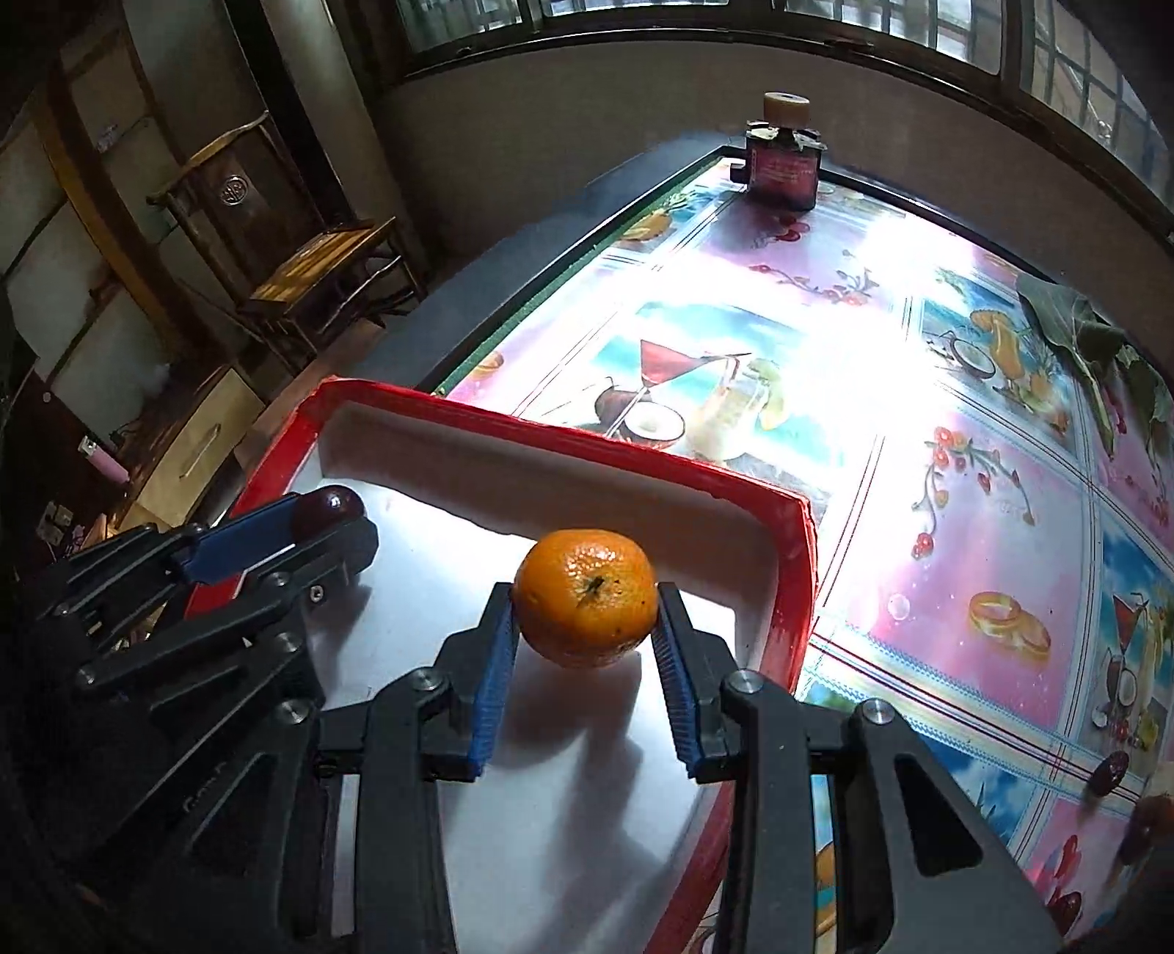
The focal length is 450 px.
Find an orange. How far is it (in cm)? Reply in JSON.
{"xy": [585, 588], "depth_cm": 10.2}
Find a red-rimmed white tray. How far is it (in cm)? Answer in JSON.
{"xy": [585, 842], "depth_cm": 10.6}
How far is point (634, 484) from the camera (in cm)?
14.9
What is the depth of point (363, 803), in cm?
4.6
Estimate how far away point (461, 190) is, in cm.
134.3
